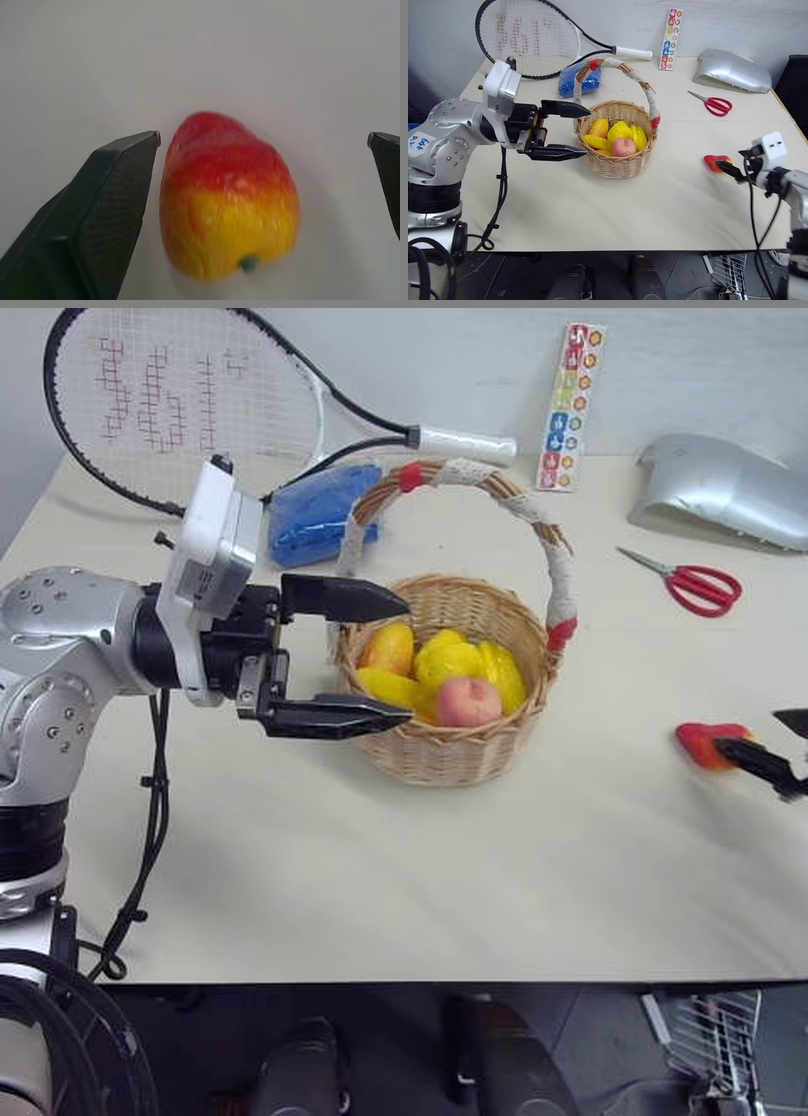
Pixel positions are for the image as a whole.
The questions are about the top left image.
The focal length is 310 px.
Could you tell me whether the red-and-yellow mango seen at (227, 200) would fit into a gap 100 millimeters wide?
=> Yes
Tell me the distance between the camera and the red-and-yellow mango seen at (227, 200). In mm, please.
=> I'd say 91 millimeters.
